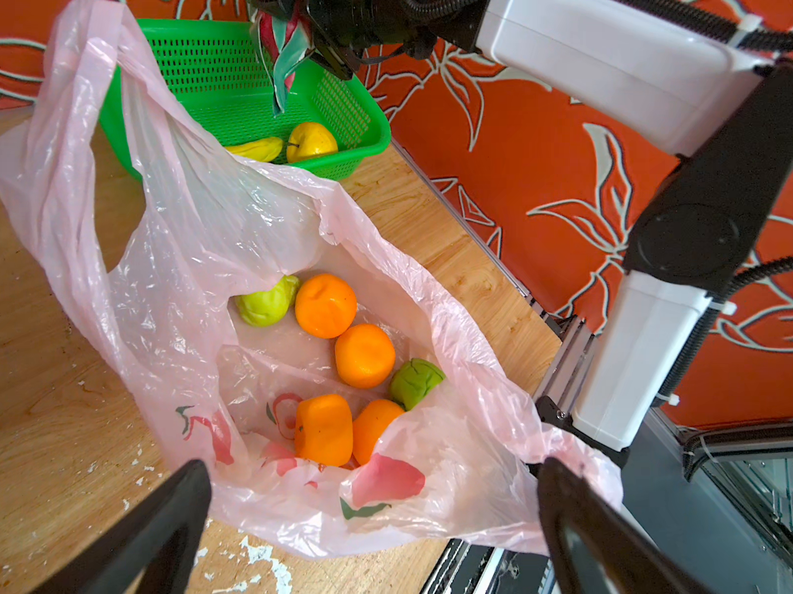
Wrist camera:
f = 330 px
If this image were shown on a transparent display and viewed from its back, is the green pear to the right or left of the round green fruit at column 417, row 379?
Right
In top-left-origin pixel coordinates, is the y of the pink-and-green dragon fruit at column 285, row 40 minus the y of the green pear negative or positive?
Negative
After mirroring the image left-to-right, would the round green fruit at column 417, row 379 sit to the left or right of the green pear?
Left
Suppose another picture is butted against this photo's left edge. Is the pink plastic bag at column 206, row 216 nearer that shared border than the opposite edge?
Yes
